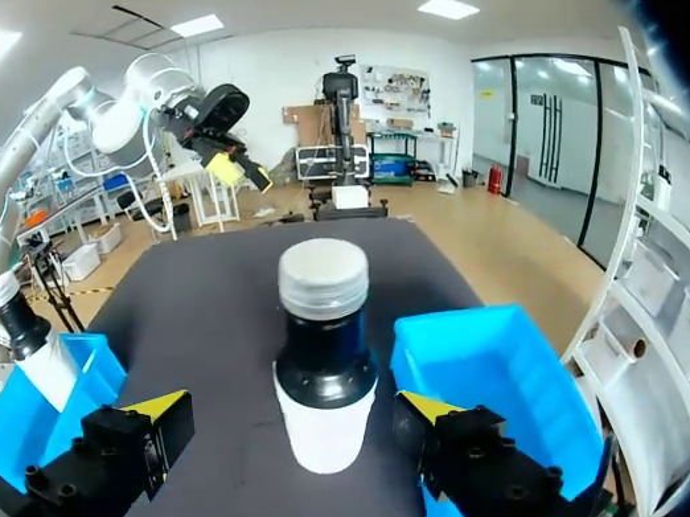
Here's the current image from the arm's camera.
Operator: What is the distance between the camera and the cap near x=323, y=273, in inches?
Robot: That's 4.6 in.
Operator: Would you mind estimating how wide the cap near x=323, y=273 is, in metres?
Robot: Close to 0.039 m.
